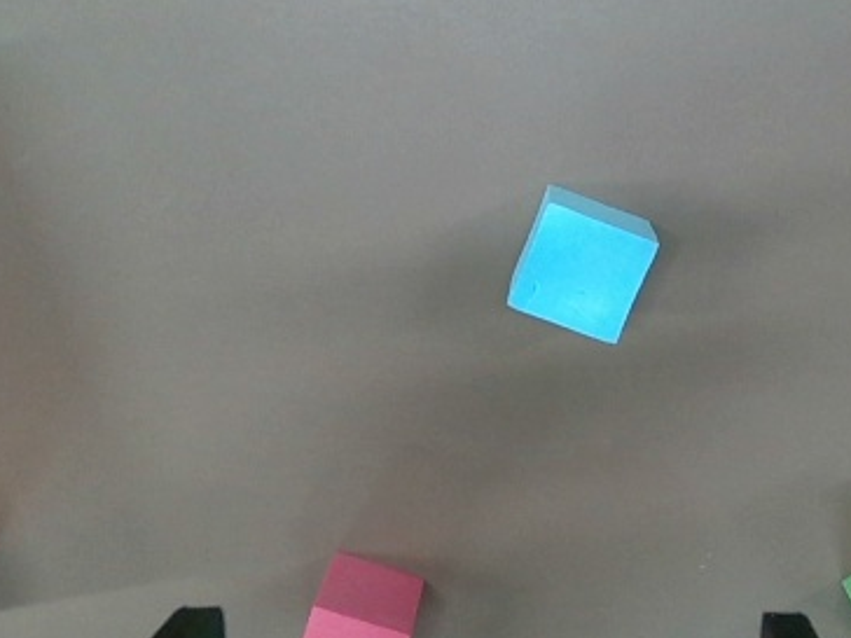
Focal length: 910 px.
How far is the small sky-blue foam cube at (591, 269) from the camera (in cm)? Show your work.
Real size ≈ 6.1 cm
Edges: (527, 243), (638, 288)
Apparent size = √((638 − 527)² + (288 − 243)²) = 120 px
Distance from the camera = focal length × real size ÷ apparent size = 910 × 6.1 ÷ 120 = 46.3 cm
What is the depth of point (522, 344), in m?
0.539
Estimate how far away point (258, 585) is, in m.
0.583
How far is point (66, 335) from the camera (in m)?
0.536
